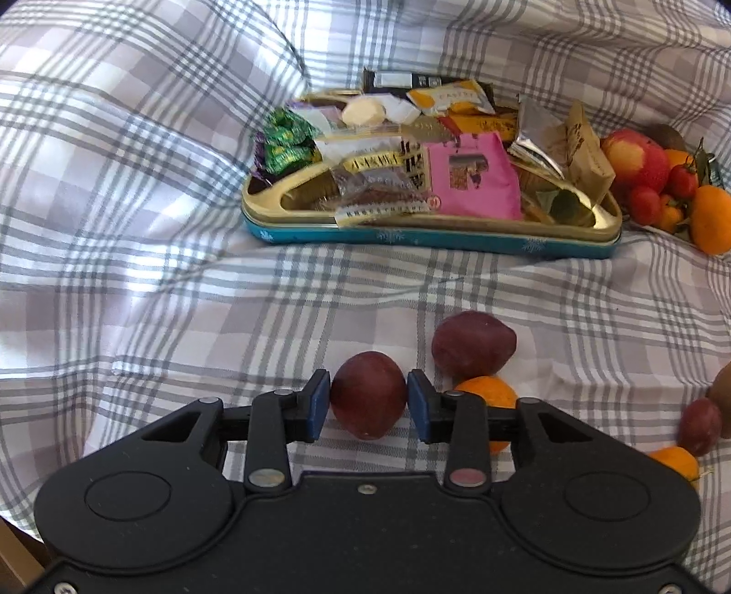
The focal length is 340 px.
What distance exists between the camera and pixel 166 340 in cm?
19.4

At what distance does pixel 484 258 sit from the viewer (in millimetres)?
218

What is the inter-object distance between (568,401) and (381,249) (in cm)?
15.1

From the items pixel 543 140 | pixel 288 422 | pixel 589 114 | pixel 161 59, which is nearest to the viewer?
pixel 288 422

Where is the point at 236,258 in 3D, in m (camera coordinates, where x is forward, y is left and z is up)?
(0.226, 0.092, 0.028)

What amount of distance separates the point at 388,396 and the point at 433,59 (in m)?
0.34

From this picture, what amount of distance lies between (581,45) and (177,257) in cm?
44.6

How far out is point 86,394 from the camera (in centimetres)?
18.7

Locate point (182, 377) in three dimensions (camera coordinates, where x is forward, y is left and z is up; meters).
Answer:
(0.179, 0.111, -0.047)

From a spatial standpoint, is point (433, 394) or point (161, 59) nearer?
point (433, 394)

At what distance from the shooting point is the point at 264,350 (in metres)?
0.19

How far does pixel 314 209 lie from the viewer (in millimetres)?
230

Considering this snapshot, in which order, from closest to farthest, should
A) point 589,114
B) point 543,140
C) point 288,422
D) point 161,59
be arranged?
point 288,422, point 161,59, point 543,140, point 589,114

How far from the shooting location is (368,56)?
303 millimetres

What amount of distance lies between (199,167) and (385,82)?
0.673ft

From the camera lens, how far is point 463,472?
62 mm

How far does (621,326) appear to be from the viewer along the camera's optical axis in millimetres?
190

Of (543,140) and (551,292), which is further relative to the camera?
(543,140)

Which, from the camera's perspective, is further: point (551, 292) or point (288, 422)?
point (551, 292)

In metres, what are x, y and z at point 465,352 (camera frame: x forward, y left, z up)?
(0.162, -0.048, -0.027)

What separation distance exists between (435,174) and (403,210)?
0.04m

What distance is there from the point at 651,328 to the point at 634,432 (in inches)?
3.36

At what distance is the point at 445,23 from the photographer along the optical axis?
0.825ft
